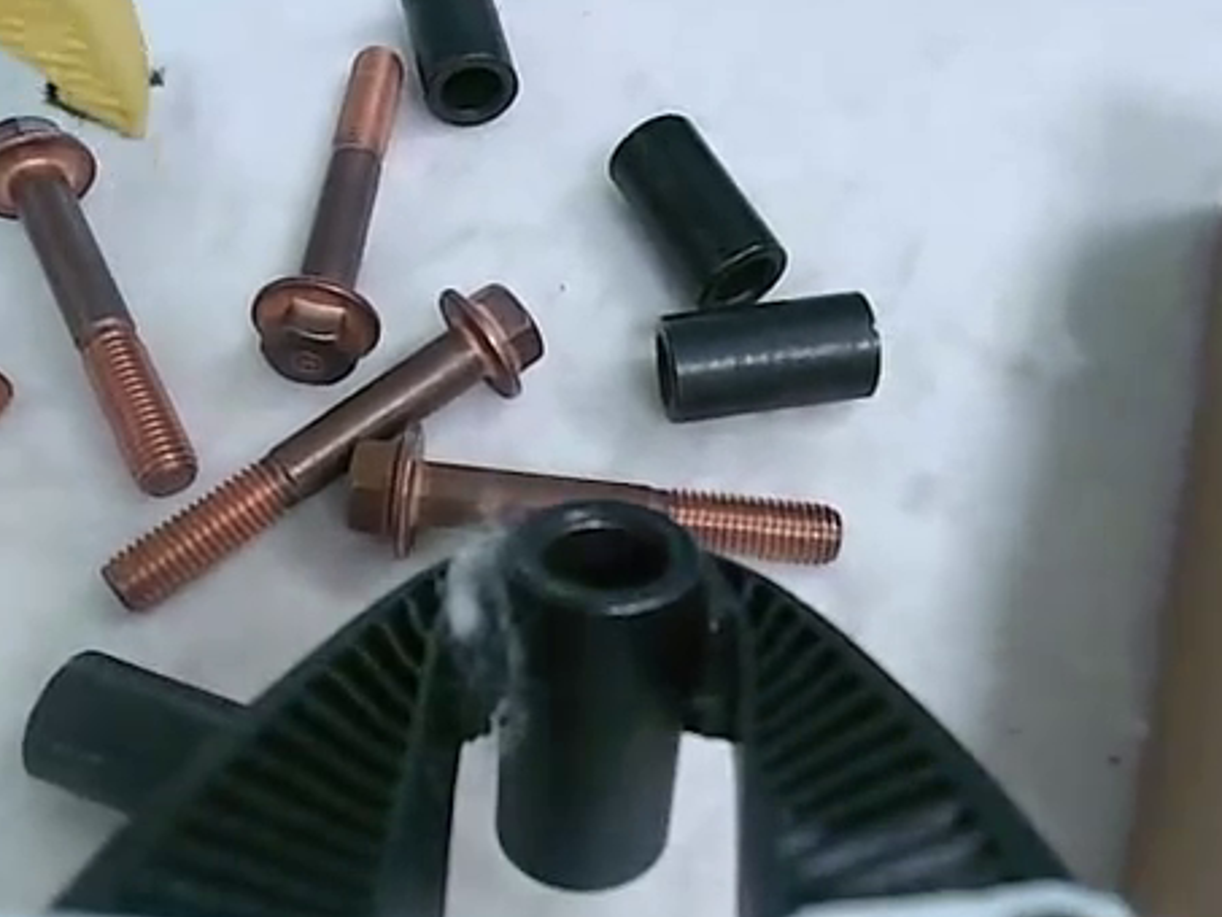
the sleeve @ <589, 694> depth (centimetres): 11.8
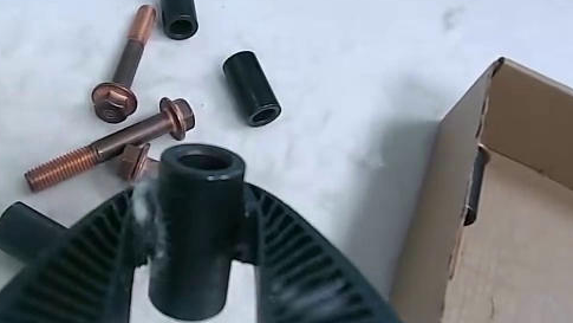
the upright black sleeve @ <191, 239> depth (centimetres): 12.1
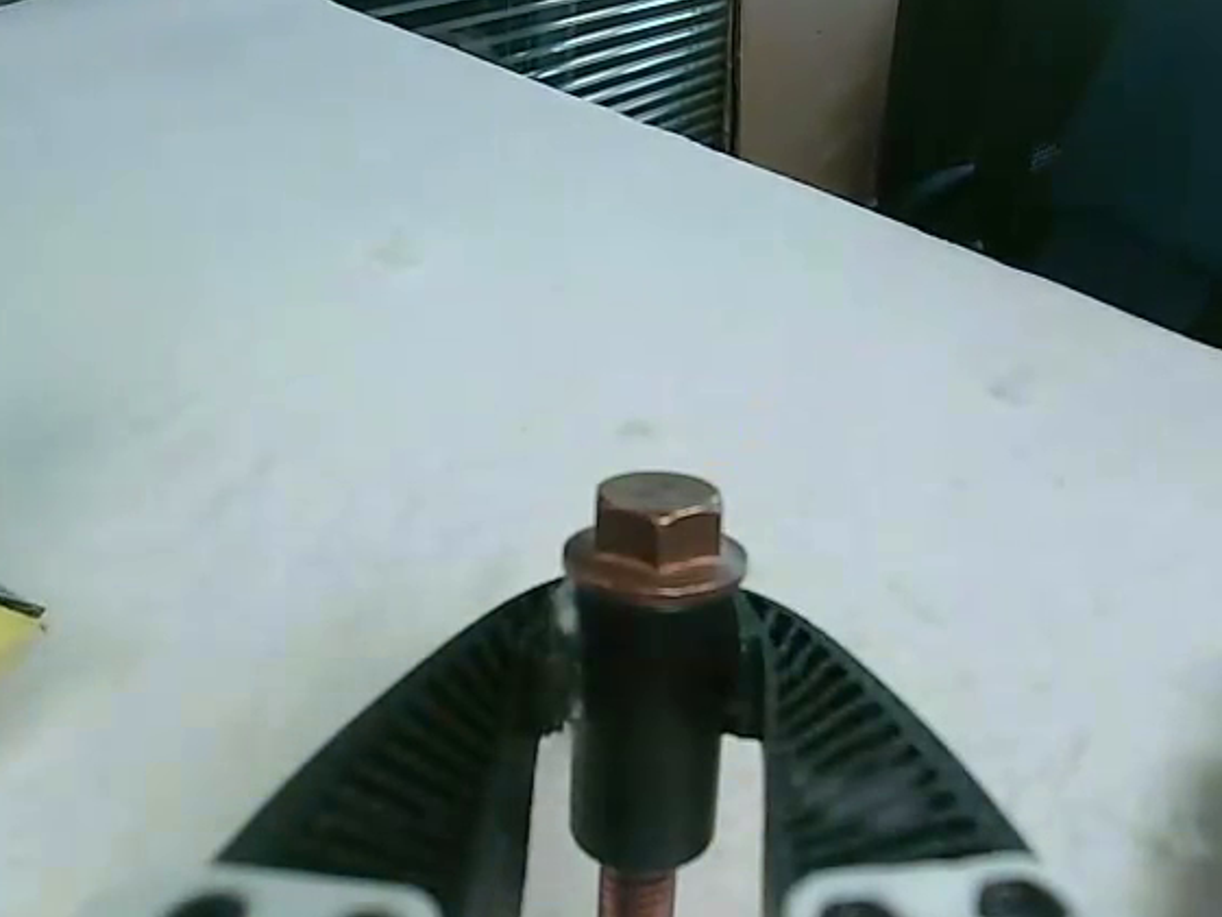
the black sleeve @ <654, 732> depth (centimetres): 12.0
